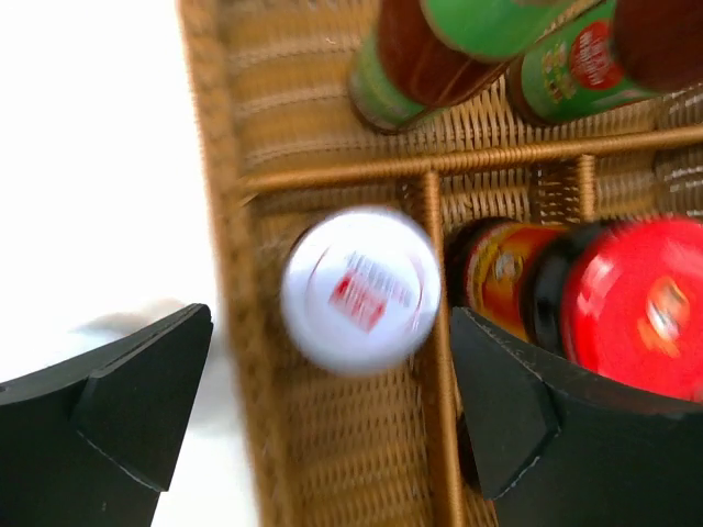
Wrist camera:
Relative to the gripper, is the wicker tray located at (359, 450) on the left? no
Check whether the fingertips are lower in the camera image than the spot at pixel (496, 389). no
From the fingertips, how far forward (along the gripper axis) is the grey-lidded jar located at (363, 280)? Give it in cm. 1.8 centimetres
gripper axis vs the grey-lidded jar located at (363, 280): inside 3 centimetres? yes
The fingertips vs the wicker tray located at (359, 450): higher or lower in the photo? higher
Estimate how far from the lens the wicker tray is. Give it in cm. 27.7 centimetres
